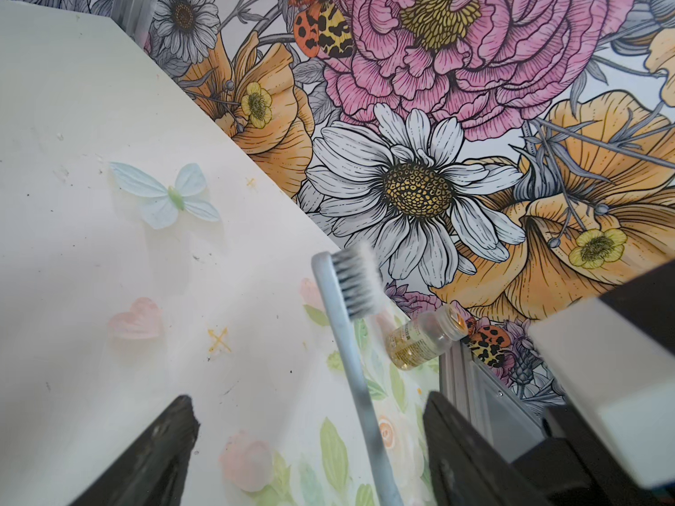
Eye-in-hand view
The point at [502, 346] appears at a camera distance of 578mm.
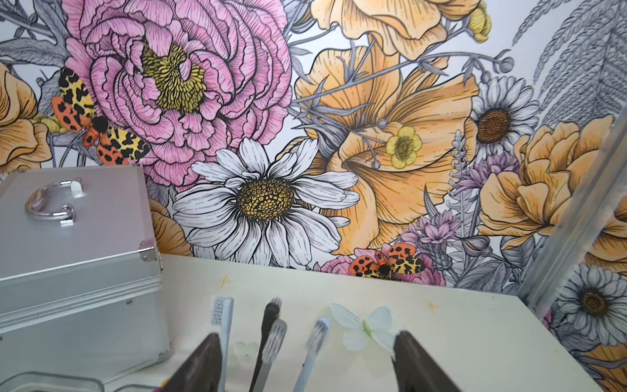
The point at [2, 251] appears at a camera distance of 227mm.
